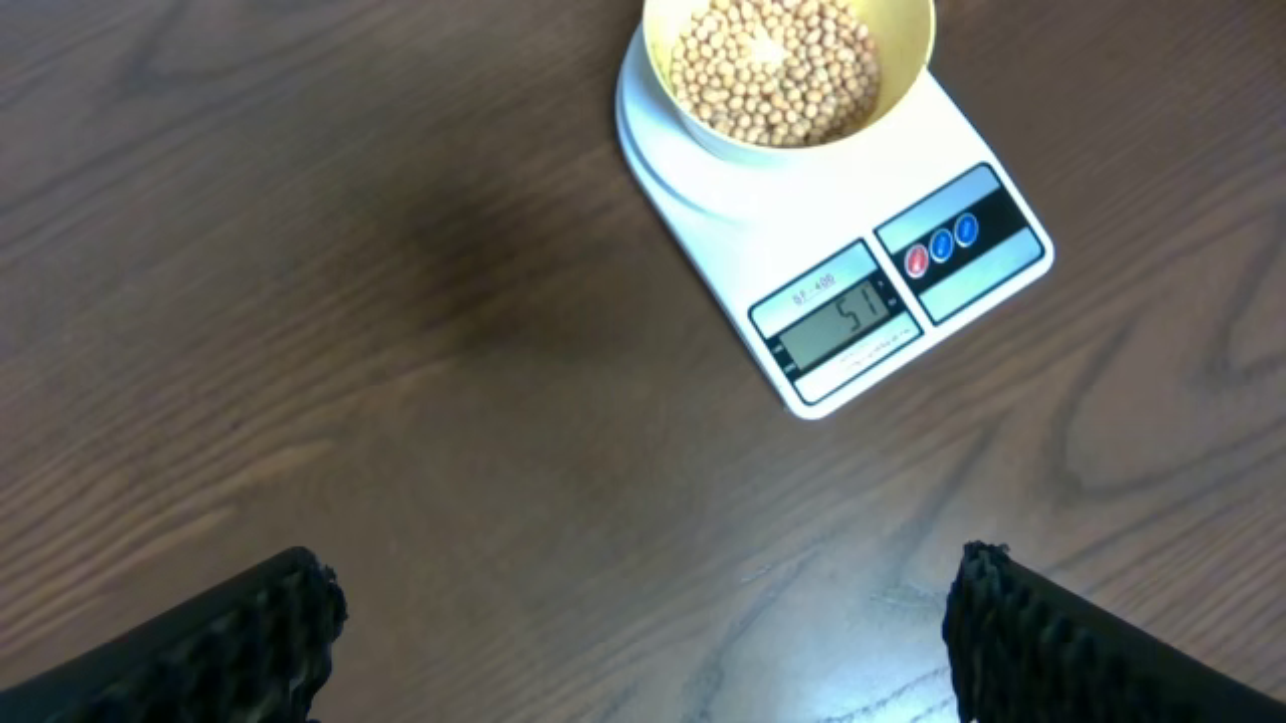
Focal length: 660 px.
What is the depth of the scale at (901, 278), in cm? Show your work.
True size ≈ 15.2 cm
Edges: (685, 254), (939, 88)
Size in the image = √((939 − 685)² + (254 − 88)²) = 303 px
Distance = focal length × true size ÷ size in the image = 660 × 15.2 ÷ 303 = 33.1 cm
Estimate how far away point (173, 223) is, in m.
0.355
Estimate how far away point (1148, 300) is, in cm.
32.3
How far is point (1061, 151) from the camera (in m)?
0.339
